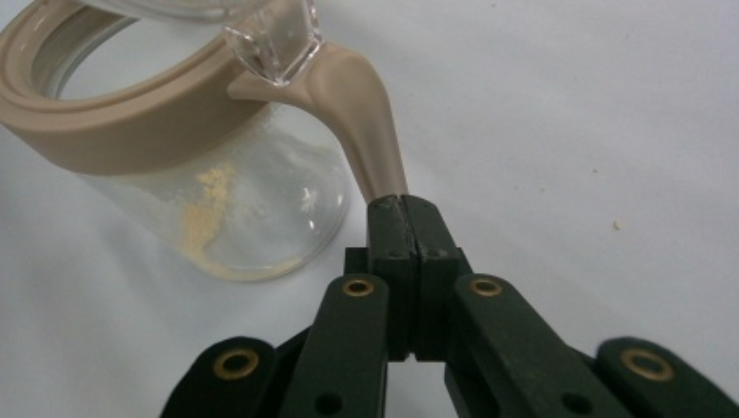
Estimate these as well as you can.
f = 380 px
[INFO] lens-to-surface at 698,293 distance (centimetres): 13
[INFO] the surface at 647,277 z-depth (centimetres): 13
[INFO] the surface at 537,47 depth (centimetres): 20
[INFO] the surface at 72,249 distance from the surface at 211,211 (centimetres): 7
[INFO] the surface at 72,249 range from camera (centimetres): 18
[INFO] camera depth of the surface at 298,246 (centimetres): 16
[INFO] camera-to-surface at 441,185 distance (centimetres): 16
